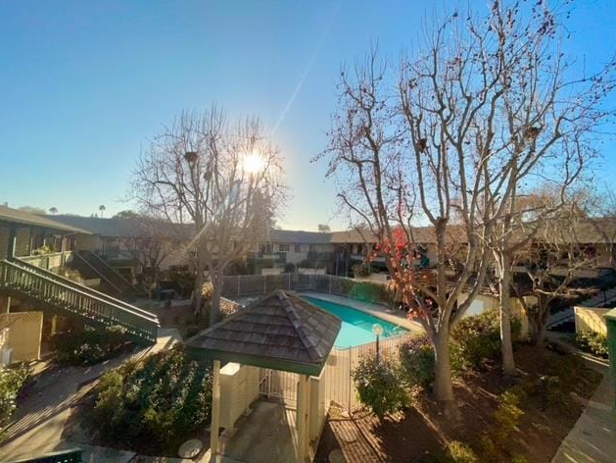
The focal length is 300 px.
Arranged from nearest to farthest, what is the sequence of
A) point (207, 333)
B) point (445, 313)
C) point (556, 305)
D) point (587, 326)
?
point (207, 333) → point (445, 313) → point (587, 326) → point (556, 305)

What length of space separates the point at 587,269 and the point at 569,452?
1429 cm

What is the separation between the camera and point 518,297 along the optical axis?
1239 cm

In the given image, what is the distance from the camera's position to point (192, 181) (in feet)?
49.4

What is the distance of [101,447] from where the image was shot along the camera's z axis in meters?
6.41

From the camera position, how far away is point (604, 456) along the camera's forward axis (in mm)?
6042

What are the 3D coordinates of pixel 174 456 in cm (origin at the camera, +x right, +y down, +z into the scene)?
(-279, 471, 622)

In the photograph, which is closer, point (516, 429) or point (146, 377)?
point (516, 429)

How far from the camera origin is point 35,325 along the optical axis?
10917 mm

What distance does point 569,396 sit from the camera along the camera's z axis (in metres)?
8.29

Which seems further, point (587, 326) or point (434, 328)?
point (587, 326)

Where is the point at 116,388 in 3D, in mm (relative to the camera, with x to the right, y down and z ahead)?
(-4954, 4059, 7668)

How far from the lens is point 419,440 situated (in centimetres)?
632

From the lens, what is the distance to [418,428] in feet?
22.2

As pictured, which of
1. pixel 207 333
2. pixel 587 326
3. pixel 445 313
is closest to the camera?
pixel 207 333

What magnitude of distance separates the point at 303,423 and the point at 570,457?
5491 mm

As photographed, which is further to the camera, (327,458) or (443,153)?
(443,153)

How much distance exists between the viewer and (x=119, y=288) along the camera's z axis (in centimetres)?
2237

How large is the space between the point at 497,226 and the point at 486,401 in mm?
5805

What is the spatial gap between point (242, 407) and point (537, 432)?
23.0 ft

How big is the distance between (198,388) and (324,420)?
133 inches

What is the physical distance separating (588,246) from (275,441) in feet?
62.8

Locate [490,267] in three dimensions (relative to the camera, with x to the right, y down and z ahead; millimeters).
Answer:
(10428, 2051, 16900)
